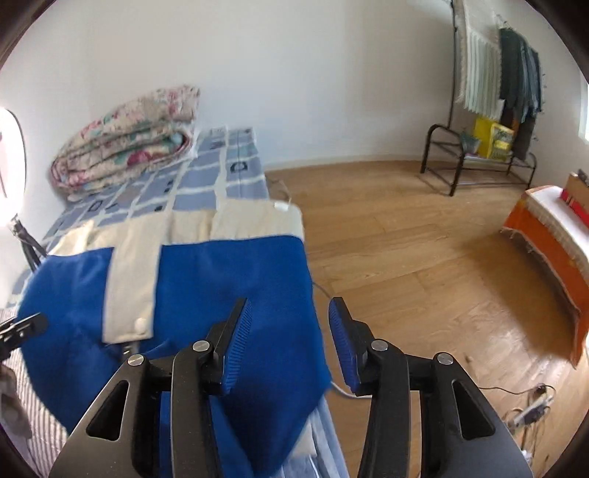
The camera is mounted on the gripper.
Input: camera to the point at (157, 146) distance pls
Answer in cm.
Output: 76.0
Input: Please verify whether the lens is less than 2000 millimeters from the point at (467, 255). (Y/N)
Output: Y
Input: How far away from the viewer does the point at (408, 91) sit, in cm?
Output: 120.4
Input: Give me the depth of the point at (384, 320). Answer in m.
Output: 0.589
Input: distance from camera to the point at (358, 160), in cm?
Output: 145.9
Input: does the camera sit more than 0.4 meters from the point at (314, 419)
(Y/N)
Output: N
